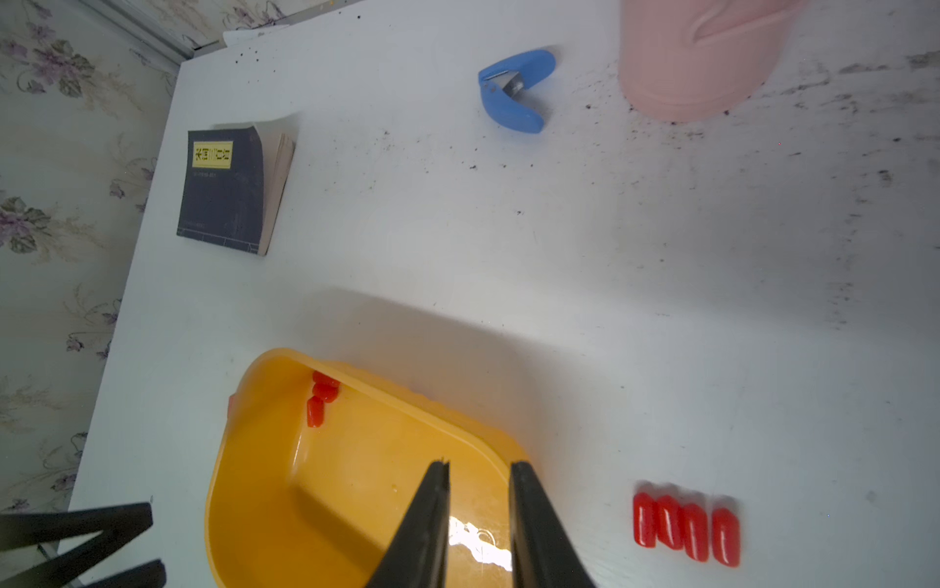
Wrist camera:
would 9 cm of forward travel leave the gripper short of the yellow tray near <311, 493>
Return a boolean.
true

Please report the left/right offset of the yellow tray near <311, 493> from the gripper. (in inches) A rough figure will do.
5 in to the left

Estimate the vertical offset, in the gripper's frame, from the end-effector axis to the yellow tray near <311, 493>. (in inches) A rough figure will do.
7 in down

